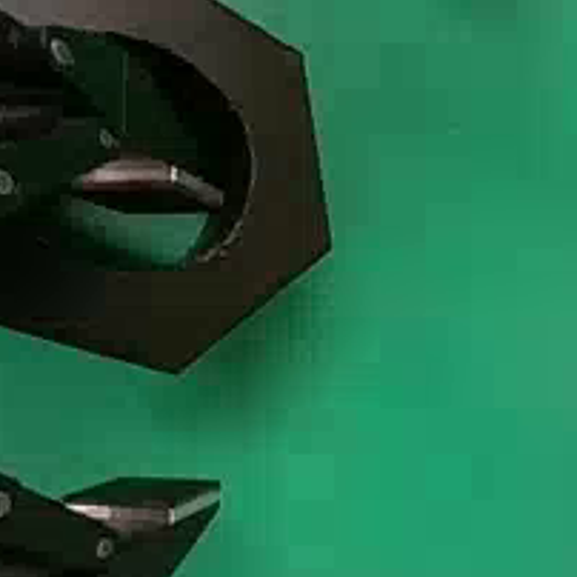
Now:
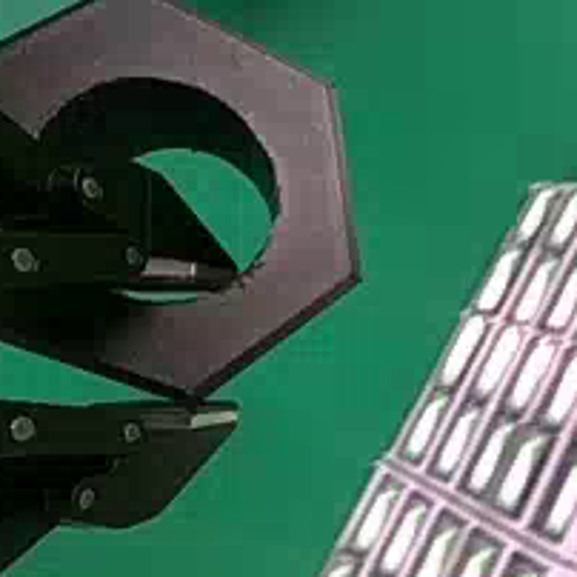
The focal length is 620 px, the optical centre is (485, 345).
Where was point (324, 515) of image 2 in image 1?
out of view
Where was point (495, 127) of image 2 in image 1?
out of view
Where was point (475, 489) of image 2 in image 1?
out of view
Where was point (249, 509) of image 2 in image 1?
out of view
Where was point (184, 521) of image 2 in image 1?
out of view
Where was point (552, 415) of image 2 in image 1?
out of view
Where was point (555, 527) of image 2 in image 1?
out of view
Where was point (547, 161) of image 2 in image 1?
out of view
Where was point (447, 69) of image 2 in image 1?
out of view
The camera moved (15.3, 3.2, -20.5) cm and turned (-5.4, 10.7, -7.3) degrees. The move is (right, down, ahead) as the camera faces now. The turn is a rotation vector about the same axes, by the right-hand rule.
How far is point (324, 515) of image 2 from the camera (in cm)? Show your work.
Match in image 1: out of view, so can't triangulate
Depth by eye ≈ 56.6 cm
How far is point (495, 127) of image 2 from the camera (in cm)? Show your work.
Match in image 1: out of view, so can't triangulate
Depth by eye ≈ 61.1 cm
